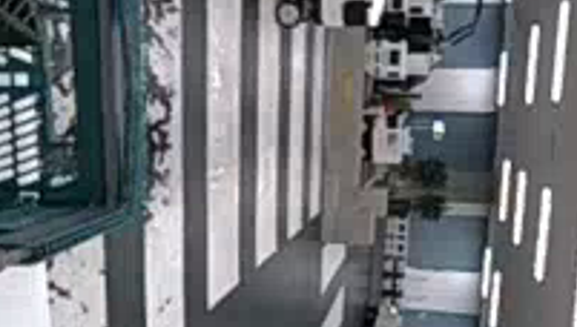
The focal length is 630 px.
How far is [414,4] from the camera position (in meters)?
9.533

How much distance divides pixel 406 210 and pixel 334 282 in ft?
18.016

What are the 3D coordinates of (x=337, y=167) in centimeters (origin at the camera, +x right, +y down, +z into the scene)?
(54.3, 6.0, 707.3)

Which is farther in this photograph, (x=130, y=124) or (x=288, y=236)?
(x=288, y=236)

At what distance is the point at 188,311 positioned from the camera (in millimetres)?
3002

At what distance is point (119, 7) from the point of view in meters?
0.423

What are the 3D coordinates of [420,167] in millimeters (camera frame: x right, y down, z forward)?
(2727, 111, 13052)

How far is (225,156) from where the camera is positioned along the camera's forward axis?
11.402ft

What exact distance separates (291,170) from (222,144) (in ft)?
5.801

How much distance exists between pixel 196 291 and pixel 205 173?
601mm

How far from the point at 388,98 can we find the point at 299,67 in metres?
5.102

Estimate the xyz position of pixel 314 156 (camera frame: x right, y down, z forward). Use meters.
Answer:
(0.242, -0.059, 6.024)

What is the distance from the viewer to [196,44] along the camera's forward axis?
3.009m

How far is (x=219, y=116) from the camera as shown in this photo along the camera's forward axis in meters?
3.346

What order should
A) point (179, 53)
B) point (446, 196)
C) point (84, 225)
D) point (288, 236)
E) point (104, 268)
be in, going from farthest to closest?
1. point (446, 196)
2. point (288, 236)
3. point (179, 53)
4. point (104, 268)
5. point (84, 225)

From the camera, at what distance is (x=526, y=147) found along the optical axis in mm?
9912

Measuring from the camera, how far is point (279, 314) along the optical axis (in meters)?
4.971

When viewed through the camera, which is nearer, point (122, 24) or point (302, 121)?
point (122, 24)

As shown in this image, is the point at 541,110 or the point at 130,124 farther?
the point at 541,110

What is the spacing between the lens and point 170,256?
9.102ft

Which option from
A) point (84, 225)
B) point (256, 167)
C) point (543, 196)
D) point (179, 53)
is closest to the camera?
point (84, 225)

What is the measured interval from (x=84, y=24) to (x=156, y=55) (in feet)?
7.236

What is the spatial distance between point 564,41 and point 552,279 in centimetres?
295.5
